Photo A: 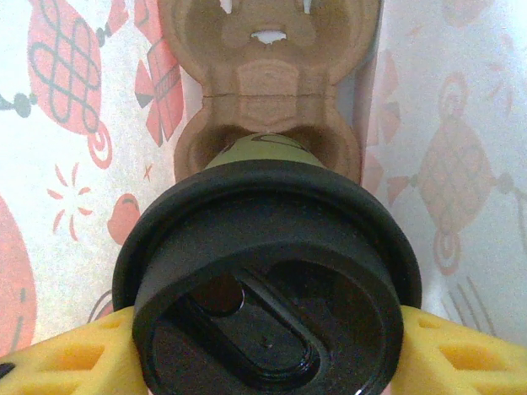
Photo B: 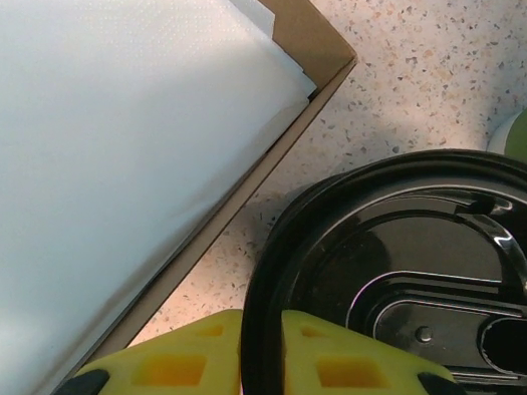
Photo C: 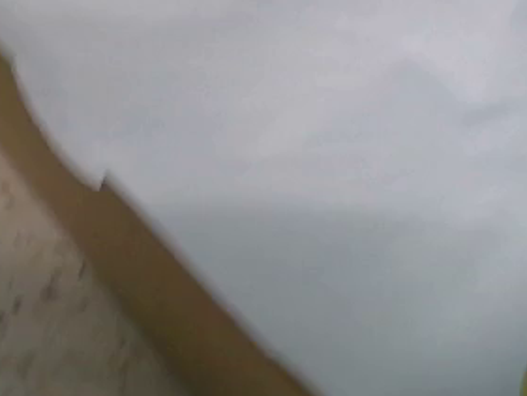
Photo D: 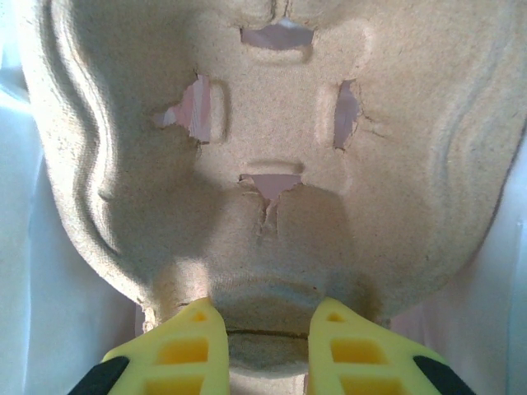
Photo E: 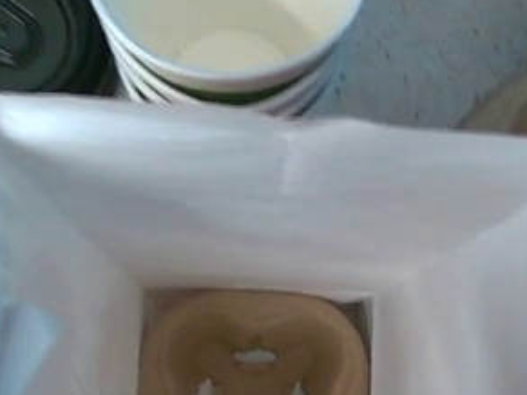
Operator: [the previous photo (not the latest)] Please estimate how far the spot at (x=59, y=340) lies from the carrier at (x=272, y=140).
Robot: 135 millimeters.
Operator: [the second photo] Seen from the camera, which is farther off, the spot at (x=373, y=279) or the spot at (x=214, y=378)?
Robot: The spot at (x=373, y=279).
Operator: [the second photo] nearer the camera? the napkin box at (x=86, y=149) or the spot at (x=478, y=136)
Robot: The napkin box at (x=86, y=149).
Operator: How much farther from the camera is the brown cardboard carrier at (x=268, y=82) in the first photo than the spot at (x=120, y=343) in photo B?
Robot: 58 millimeters.
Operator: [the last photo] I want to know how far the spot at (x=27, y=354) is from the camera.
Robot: 127 millimeters.
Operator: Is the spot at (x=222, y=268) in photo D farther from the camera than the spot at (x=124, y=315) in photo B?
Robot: No.
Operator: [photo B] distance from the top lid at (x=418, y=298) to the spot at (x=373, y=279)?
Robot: 13 millimeters.
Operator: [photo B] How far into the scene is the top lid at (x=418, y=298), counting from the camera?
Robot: 109 millimeters.
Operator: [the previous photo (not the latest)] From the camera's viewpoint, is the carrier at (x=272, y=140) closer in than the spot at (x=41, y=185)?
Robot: Yes.
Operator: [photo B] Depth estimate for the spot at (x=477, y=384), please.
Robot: 110 millimeters.
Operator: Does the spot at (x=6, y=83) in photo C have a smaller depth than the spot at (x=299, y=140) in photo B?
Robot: Yes.
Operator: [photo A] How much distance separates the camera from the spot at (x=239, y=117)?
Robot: 180 millimeters.
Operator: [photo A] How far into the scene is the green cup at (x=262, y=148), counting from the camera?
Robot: 128 millimeters.
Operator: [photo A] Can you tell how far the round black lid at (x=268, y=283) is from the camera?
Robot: 76 millimeters.
